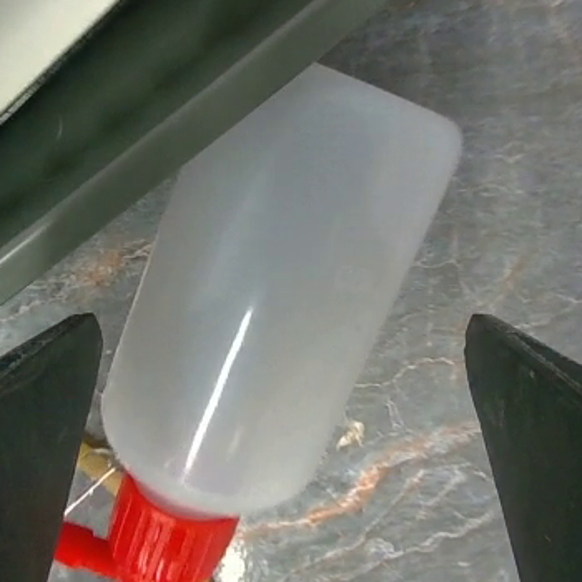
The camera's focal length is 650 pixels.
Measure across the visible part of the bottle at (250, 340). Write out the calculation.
Real size ≈ 5.5 cm
Edge pixels: (138, 289), (351, 386)
Apparent size = √((351 − 138)² + (386 − 289)²) = 234 px
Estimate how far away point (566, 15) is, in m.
0.18
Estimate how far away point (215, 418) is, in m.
0.15
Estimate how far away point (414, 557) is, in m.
0.23
